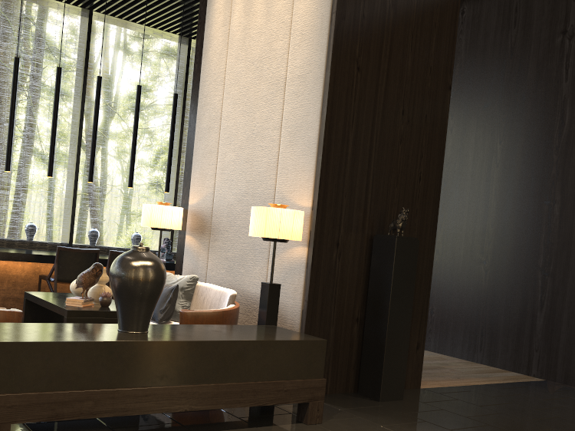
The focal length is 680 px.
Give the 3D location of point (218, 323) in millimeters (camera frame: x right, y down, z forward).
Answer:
(-492, 763, 4762)

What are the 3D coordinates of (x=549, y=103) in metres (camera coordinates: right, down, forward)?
(2.61, -1.11, 6.91)

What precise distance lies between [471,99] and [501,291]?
2183 mm

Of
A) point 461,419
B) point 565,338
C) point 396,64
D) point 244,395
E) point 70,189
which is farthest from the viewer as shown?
point 70,189

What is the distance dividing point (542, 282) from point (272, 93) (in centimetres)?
334

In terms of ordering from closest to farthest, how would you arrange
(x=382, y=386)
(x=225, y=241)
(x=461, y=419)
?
(x=461, y=419)
(x=382, y=386)
(x=225, y=241)

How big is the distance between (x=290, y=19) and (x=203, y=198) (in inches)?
70.5

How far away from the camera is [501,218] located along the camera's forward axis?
7.19m

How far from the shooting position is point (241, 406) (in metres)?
3.75

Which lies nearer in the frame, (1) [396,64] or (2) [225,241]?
(1) [396,64]

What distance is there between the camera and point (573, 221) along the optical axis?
6531 mm

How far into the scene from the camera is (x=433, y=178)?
18.1 feet

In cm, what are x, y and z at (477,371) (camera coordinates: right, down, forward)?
(188, 155, 668)

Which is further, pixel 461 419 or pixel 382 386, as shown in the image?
pixel 382 386

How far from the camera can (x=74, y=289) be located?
16.2 ft

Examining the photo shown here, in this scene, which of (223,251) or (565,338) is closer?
(223,251)

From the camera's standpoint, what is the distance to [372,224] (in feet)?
16.9

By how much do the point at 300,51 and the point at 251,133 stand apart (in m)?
0.82

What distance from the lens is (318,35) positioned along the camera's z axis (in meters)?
5.07

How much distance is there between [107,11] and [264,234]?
5997mm

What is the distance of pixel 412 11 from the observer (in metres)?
5.33

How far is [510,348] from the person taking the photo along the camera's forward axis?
6.92 meters

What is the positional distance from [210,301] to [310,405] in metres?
1.62
